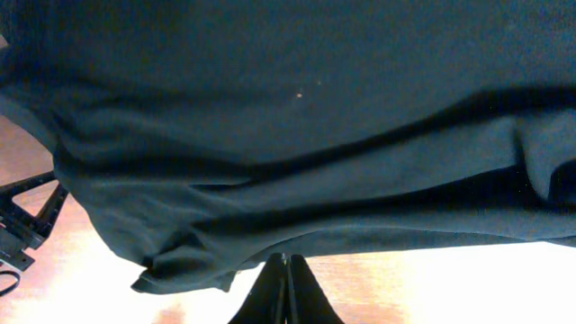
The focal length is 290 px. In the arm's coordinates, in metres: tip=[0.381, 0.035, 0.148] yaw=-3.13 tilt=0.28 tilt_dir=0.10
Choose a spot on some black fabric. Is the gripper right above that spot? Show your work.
Black fabric: at (309, 129)
Spot straight below the gripper: (342, 121)
Gap right in the image ≈ -0.026 m
Gap up in the image ≈ -0.009 m
Image right, in the arm's axes = (cos(yaw), sin(yaw)) = (cos(-3.13), sin(-3.13)) = (-1.000, -0.012)
Image up, in the arm's axes = (-sin(yaw), cos(yaw)) = (0.012, -1.000)
Move = gap right × image right + gap up × image up = -0.026 × (-1.000, -0.012) + (-0.009) × (0.012, -1.000) = (0.026, 0.009) m
Target = tip + move = (0.381, 0.035) + (0.026, 0.009) = (0.407, 0.044) m
Distance to move = √(0.026² + 0.009²) = 0.028 m
Lined up (within 0.02 m)? 0.028 ≥ 0.02, so no
